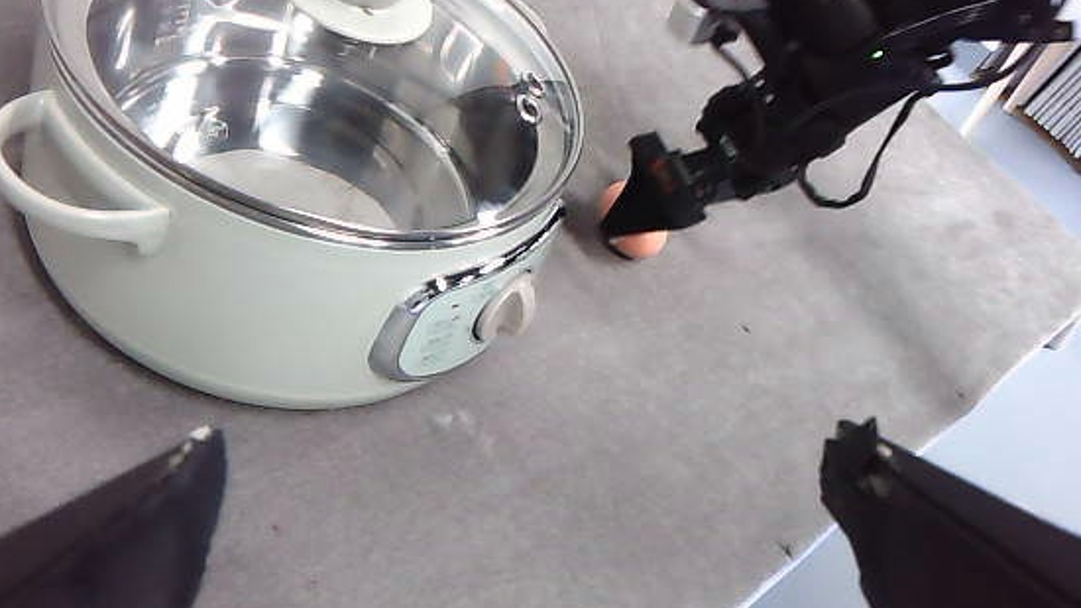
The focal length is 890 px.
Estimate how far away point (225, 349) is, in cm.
37.6
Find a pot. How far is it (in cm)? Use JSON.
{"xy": [289, 144], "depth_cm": 52.1}
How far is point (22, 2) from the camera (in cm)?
55.4
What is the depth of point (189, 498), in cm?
11.6
